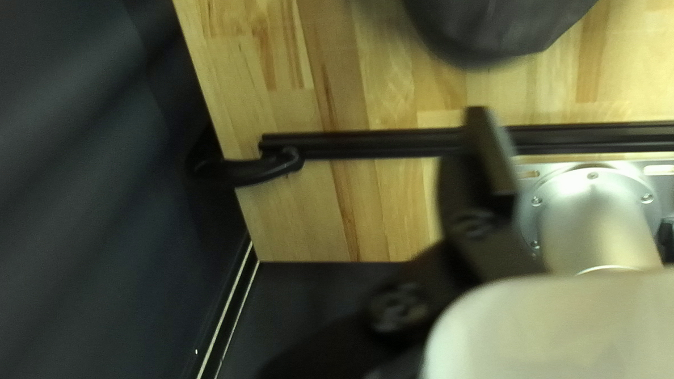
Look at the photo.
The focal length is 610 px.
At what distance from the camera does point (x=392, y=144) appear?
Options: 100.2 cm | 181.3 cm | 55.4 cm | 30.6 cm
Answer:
55.4 cm
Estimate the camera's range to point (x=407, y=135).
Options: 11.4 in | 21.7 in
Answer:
21.7 in
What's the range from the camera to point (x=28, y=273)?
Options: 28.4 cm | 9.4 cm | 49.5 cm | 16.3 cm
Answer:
49.5 cm
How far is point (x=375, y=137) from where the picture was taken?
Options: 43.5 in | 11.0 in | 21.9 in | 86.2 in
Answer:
21.9 in
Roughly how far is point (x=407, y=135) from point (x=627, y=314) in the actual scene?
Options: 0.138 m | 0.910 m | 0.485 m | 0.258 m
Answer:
0.485 m
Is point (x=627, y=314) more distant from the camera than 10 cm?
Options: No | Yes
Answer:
No
